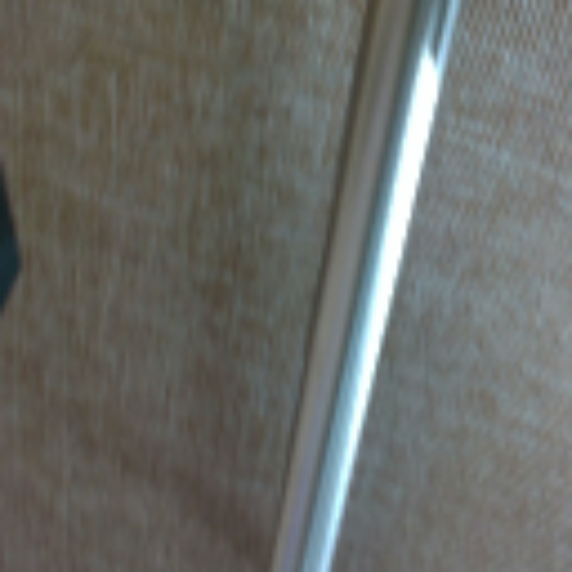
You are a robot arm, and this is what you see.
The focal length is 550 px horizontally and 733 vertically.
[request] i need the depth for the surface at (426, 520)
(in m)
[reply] 0.144 m.
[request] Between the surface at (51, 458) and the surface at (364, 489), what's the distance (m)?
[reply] 0.086 m.
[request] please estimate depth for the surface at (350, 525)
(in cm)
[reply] 14.8 cm.
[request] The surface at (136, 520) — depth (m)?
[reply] 0.158 m.
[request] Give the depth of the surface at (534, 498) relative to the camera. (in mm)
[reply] 138 mm.
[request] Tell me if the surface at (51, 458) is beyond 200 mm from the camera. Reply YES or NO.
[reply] NO.
